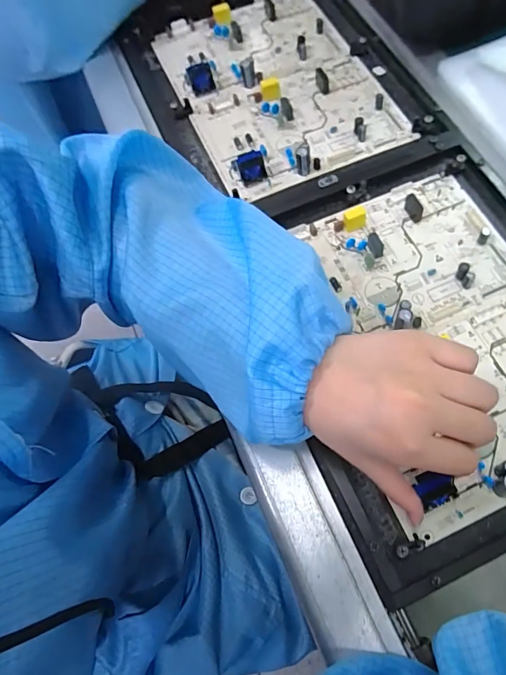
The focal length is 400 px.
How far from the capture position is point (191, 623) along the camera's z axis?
36.0cm

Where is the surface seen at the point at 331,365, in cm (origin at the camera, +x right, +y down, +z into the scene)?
(4.6, 1.8, 22.1)

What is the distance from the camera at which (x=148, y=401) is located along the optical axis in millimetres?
467

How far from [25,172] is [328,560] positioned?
287 mm

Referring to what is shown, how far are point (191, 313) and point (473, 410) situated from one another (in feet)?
0.560

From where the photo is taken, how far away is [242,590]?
383mm

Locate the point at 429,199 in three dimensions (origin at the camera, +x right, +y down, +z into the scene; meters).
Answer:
(0.170, -0.123, 0.382)

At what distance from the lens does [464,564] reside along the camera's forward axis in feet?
0.728

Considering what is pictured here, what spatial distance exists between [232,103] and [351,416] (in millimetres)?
408

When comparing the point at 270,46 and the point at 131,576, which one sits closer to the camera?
the point at 131,576

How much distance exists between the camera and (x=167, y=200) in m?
0.325

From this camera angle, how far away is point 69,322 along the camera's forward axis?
352 millimetres

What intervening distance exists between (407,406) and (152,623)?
1.043ft

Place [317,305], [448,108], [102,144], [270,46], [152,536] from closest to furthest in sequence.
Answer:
[317,305], [102,144], [152,536], [448,108], [270,46]

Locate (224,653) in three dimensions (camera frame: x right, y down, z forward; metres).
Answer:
(-0.027, 0.307, 0.350)

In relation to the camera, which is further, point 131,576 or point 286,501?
point 131,576

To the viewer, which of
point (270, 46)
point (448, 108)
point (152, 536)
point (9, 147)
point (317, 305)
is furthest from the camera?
point (270, 46)

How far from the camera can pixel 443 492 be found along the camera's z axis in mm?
220

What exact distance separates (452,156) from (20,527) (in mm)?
443

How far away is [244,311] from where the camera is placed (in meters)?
0.247

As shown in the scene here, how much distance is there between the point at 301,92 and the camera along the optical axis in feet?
1.608

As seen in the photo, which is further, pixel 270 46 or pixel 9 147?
pixel 270 46

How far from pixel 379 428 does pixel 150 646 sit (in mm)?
320
